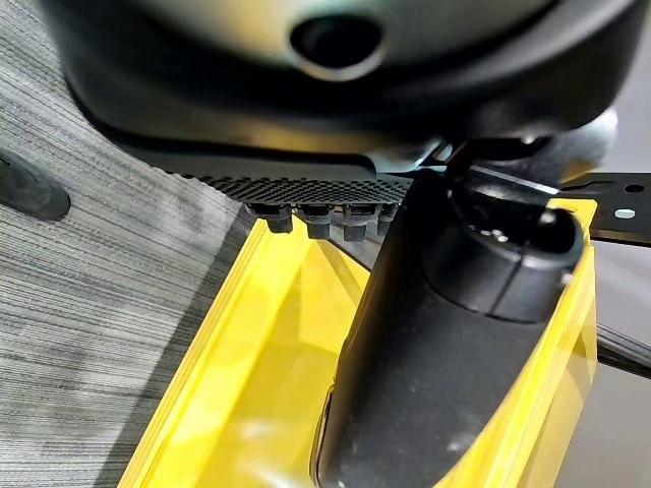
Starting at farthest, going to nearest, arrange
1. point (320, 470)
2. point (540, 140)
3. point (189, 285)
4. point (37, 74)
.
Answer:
point (189, 285)
point (37, 74)
point (320, 470)
point (540, 140)

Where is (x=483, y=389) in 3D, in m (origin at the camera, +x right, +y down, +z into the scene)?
(0.035, 0.032, 0.075)

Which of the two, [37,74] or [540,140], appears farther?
[37,74]

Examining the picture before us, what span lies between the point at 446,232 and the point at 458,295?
0.014 metres

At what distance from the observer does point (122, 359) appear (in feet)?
1.796

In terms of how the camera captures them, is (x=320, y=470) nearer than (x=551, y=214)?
No

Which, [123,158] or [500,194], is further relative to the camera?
[123,158]

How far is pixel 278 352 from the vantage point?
524 millimetres

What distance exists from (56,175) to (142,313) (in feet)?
0.832

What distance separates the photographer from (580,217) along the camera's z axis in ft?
0.778

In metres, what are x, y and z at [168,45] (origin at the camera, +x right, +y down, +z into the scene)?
(-0.022, -0.027, 0.039)

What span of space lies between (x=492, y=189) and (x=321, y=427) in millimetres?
93

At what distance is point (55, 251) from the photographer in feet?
1.552

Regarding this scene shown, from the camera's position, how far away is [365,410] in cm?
8.5

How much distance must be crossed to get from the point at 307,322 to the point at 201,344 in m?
0.172

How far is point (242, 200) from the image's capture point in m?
0.109

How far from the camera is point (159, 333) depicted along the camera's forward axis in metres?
0.574

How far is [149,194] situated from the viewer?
1.731ft

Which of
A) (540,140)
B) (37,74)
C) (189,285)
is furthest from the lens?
(189,285)

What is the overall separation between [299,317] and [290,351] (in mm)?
61

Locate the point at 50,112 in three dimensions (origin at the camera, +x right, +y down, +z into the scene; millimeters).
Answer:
(-422, -211, 440)

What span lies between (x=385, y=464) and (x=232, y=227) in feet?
1.923

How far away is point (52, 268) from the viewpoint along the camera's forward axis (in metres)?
0.475
